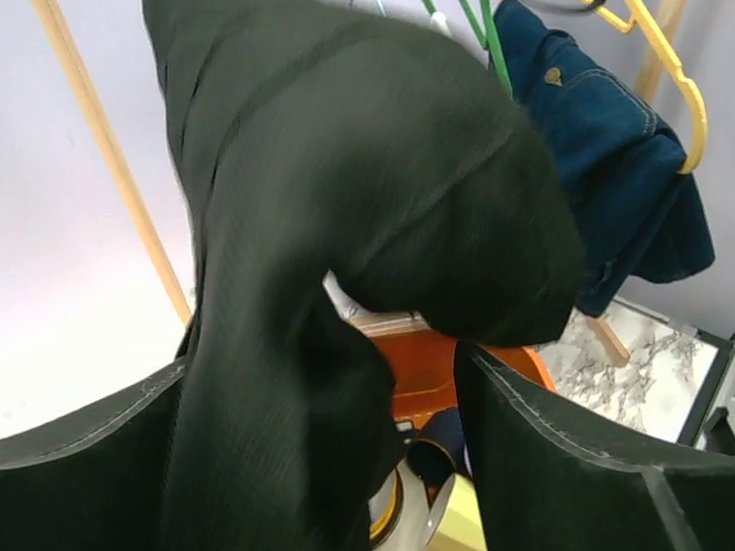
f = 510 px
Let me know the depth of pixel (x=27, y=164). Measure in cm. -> About 60.3 centimetres
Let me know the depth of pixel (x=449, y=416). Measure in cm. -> About 58.4 centimetres
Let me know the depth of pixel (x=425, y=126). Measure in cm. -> About 10.2 centimetres
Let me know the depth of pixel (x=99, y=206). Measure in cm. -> About 69.3 centimetres
